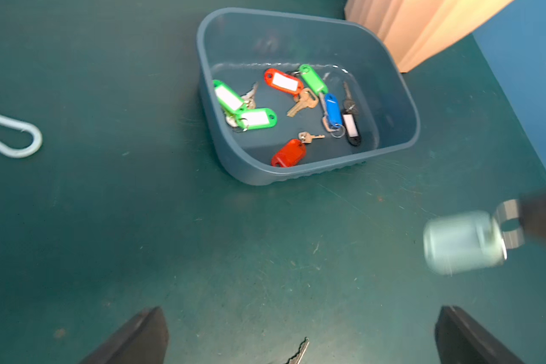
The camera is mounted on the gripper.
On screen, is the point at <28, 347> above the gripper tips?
no
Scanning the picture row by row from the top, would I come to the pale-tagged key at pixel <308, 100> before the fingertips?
yes
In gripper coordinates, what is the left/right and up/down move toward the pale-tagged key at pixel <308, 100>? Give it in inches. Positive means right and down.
0.3, 1.0
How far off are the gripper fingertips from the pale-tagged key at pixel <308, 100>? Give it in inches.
10.7
